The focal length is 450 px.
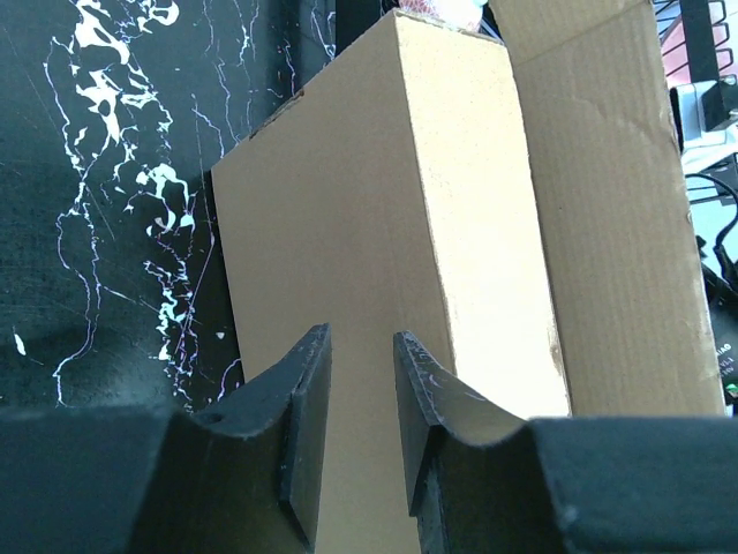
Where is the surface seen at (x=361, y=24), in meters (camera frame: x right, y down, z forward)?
(-0.007, -0.199, 0.347)

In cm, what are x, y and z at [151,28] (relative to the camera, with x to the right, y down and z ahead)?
(-13.5, -15.6, 27.5)

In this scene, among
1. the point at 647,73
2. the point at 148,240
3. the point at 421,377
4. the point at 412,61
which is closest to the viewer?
the point at 421,377

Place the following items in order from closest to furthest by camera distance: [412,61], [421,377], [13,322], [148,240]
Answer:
[421,377]
[412,61]
[13,322]
[148,240]

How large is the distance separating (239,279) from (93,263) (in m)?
0.076

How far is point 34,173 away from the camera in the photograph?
220 millimetres

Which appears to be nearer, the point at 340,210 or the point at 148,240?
the point at 340,210

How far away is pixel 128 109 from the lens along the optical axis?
10.17 inches

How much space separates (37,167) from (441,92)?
203 millimetres

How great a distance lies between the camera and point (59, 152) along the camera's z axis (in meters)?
0.229

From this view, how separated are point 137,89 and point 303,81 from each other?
14.0 cm

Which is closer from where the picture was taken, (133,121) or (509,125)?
(509,125)

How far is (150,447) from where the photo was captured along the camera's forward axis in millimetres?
32

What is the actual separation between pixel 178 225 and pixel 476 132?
0.635 ft

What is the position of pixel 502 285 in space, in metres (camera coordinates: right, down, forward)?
(0.045, 0.002, 0.155)

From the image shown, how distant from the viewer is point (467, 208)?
0.150m

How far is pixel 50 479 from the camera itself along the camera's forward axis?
0.101ft

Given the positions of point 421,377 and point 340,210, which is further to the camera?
point 340,210

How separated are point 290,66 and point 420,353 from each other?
318 millimetres

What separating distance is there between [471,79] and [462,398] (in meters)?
0.119

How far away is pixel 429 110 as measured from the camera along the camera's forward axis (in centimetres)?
14.4

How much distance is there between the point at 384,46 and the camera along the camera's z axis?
0.470 feet

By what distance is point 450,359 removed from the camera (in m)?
0.141
